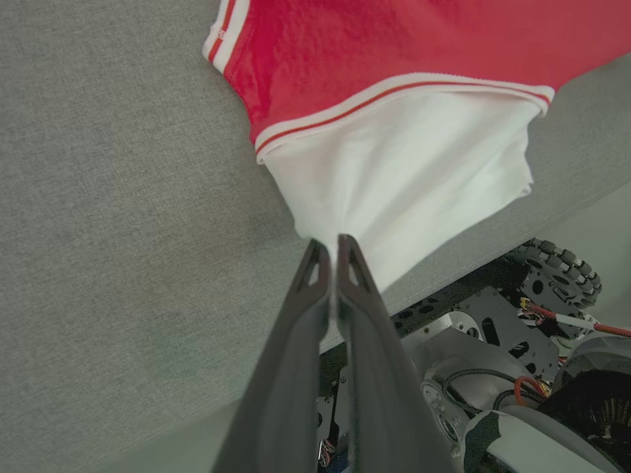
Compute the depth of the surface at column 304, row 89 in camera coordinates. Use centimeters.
Close to 20.0 centimeters.
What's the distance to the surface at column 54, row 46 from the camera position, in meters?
Close to 0.178 meters.
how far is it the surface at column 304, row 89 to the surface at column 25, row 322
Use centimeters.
That's roughly 22.0 centimeters.
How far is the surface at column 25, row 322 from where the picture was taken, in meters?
Close to 0.189 meters.
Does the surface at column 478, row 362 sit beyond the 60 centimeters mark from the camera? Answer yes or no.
no
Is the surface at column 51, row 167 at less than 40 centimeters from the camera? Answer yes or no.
yes
